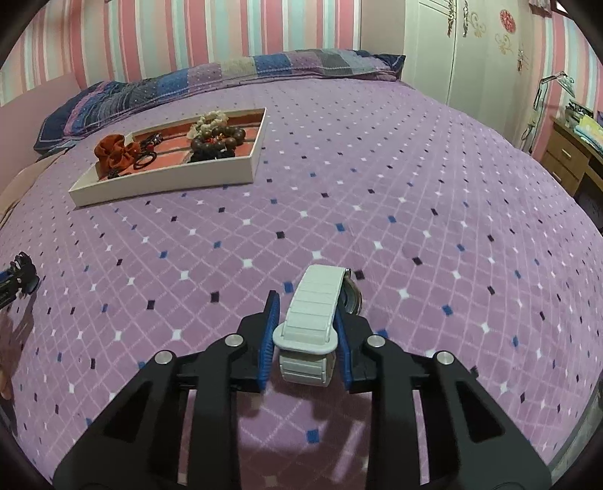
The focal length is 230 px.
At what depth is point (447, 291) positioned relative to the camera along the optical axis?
149mm

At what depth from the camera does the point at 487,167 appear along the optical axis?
12.13 inches

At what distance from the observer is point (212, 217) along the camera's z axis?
21.6 cm

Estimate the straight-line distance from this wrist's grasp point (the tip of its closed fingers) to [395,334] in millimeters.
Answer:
64

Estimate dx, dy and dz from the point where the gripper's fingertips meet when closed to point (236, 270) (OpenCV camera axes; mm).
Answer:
(-49, -13, 41)

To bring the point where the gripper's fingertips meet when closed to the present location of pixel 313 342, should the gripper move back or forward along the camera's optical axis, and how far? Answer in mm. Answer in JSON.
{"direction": "back", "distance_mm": 44}

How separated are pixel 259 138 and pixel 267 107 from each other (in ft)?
0.90

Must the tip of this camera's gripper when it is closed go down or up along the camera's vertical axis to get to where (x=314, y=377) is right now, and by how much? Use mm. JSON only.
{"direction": "down", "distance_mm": 24}

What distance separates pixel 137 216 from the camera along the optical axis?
22.3 centimetres

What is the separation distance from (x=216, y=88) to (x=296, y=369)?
1128mm

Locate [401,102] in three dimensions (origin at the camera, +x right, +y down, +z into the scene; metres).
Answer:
(0.319, -0.435, 0.597)

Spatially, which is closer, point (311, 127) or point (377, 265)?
point (377, 265)

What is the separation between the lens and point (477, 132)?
470mm

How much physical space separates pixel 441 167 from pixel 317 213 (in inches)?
8.70

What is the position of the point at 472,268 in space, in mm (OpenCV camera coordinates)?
(147, 24, 161)

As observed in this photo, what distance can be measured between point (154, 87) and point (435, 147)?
1.19 metres

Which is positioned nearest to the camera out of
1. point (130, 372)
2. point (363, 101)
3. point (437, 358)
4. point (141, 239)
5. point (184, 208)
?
point (437, 358)

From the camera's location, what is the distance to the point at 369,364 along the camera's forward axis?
2.71 inches

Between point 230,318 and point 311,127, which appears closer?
point 230,318

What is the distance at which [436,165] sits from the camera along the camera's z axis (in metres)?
0.29

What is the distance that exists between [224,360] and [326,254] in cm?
12.6

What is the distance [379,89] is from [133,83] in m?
1.51

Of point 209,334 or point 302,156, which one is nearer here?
point 209,334

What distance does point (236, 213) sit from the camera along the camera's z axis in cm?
21.9

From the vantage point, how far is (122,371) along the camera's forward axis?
0.10 m

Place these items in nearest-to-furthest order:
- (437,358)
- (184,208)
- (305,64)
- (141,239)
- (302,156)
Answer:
(437,358)
(141,239)
(184,208)
(302,156)
(305,64)

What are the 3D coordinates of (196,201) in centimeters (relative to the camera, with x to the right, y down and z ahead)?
(-11.5, -4.3, 23.8)
